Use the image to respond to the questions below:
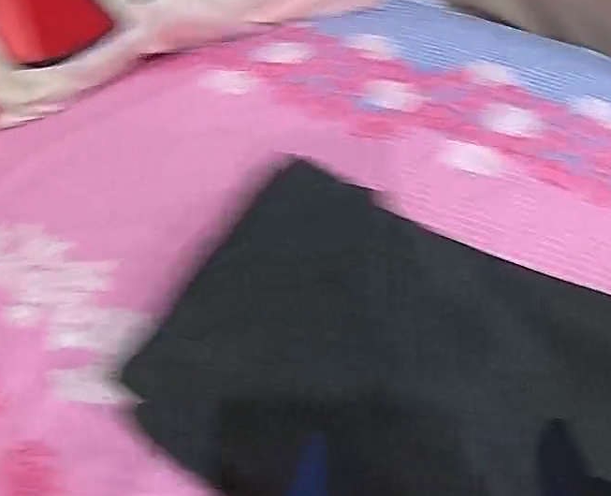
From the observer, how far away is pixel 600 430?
22.8 cm

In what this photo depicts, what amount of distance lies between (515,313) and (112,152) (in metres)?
0.291

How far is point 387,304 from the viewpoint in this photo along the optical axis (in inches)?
10.74

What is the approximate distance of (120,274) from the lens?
1.045 feet

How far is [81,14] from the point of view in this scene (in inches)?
15.68

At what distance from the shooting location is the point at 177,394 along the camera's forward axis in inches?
10.11

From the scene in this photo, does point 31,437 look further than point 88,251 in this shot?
No

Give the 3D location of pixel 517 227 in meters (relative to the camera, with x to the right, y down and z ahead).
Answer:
(0.125, -0.013, 0.327)

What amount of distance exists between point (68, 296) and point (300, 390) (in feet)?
0.496

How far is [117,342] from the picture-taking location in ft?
0.944

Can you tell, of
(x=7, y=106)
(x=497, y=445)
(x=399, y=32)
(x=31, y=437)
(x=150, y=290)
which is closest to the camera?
(x=497, y=445)

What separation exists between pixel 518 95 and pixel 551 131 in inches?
1.91

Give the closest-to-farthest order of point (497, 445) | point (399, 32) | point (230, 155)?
1. point (497, 445)
2. point (230, 155)
3. point (399, 32)

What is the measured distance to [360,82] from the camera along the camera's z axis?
17.24 inches

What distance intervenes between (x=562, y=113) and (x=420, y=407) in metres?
0.281

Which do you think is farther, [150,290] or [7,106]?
[7,106]

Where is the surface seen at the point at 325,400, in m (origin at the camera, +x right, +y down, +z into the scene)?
(0.007, 0.066, 0.247)

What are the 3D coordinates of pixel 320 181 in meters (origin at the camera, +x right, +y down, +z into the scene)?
(0.007, -0.035, 0.305)

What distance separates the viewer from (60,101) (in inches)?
17.31

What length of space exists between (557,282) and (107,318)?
241mm

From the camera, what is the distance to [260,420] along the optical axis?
0.806 feet

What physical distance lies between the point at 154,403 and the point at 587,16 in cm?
46.3

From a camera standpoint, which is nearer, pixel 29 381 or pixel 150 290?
pixel 29 381
